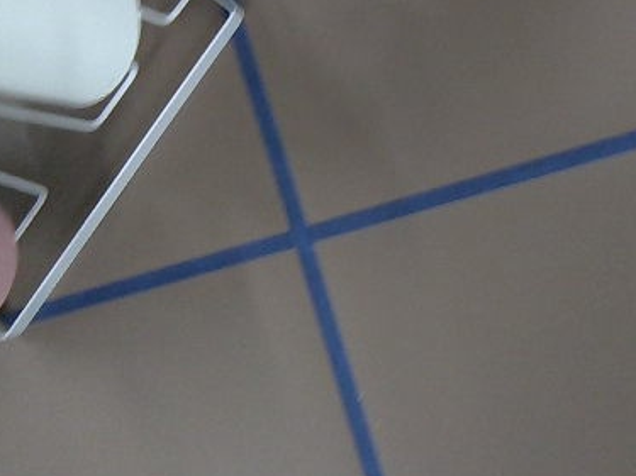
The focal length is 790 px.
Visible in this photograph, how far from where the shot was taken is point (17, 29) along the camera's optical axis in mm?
313

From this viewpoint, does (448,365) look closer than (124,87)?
Yes

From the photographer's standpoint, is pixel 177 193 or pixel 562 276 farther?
pixel 177 193

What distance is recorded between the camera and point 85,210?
1.473 feet

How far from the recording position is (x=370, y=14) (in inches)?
16.30

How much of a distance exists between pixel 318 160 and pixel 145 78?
10.7cm

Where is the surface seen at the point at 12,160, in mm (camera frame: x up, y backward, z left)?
(44, -457, 169)

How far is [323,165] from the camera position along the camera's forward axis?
1.384 ft

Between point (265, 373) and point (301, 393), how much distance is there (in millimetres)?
22

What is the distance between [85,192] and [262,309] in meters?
0.118

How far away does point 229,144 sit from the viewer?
0.432 metres

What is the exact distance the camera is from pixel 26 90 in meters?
0.337

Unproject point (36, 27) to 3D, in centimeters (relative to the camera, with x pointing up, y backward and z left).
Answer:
(8.3, -31.9, 11.1)

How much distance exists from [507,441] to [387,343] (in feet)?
0.260

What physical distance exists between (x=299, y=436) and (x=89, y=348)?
12.6 cm

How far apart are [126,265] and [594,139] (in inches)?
10.22

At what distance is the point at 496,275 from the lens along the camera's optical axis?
1.328 ft

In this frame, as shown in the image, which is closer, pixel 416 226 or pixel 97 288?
pixel 416 226

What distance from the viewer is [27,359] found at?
0.460 m

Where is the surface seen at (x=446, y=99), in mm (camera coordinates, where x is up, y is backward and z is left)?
(73, -407, -68)

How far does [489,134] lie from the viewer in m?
0.403
